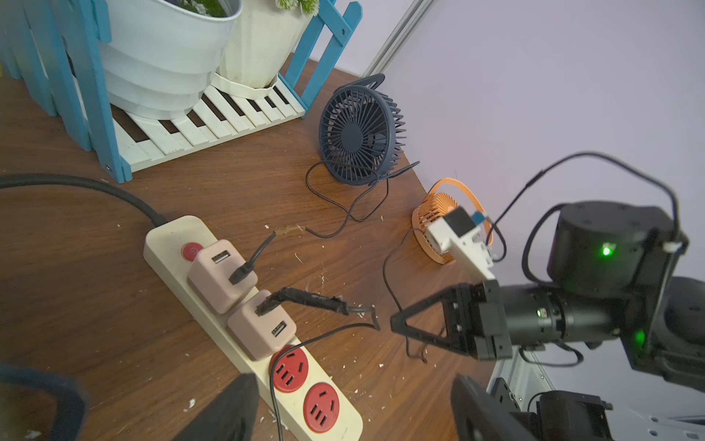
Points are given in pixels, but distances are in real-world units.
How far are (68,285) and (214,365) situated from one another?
122 millimetres

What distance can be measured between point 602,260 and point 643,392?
0.588 m

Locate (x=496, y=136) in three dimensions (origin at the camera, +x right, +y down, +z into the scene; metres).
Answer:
(0.326, -0.215, 0.559)

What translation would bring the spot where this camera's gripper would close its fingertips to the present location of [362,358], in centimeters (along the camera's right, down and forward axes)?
(1.2, 9.0, 21.4)

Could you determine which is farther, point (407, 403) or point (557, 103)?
point (557, 103)

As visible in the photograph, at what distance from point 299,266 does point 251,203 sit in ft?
0.307

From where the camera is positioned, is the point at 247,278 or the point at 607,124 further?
the point at 607,124

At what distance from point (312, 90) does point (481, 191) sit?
0.444 metres

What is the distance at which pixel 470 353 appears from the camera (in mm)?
230

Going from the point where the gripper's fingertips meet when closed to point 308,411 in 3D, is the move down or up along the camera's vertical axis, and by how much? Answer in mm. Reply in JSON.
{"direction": "down", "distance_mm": 90}

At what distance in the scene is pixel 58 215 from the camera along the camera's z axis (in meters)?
0.201

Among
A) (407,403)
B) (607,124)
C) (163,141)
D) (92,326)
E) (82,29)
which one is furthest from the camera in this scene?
(607,124)

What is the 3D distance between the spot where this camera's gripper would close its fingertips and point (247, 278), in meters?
0.121

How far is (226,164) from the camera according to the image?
0.309 metres

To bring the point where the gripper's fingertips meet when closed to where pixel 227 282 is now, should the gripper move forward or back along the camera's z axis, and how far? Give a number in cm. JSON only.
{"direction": "forward", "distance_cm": 8.0}

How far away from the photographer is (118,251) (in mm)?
212

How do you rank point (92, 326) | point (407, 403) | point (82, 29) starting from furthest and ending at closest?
point (407, 403) > point (92, 326) > point (82, 29)

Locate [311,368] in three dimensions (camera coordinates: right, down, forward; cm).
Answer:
(-3.9, 11.7, 23.6)

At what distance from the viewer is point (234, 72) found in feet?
1.003

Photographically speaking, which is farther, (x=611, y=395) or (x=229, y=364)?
(x=611, y=395)

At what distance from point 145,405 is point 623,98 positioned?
2.487 ft

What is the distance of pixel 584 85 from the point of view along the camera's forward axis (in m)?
0.460

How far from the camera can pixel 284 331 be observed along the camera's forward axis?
0.185m

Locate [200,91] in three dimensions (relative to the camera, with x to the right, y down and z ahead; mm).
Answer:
(-155, -139, 252)

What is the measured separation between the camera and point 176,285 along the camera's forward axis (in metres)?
0.206

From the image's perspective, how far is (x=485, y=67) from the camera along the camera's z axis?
21.34 inches

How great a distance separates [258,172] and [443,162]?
19.05 inches
